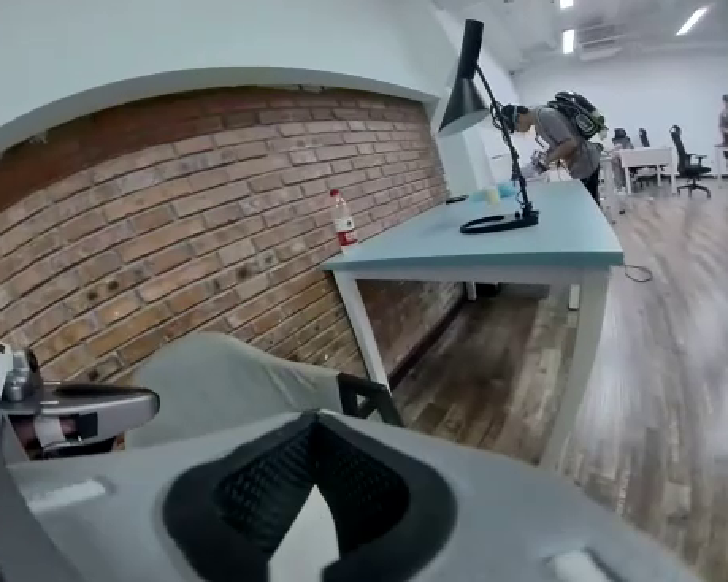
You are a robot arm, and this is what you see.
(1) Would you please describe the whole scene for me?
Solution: This is a bright indoor room with a wood-look floor and a brick wall on the left. A blue-topped table with pale legs holds a black lamp and a bottle with a red cap, and a person wearing a backpack is bending over farther back. Office chairs and white desks can be seen in the background, and part of a gripper fills the foreground.
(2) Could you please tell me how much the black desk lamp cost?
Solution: I'm sorry, but I can't tell the lamp's price from this photo.
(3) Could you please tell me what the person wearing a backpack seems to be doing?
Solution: Leaning over and working at a table.
(4) Is the backrest located at (214, 371) nearer to the camera than the surface at (457, 356), or the other way round?
Solution: backrest located at (214, 371)
(5) Please give distance of the surface at (344, 222) from the backrest located at (214, 371). Use inches. No need to be exact.
Solution: 23
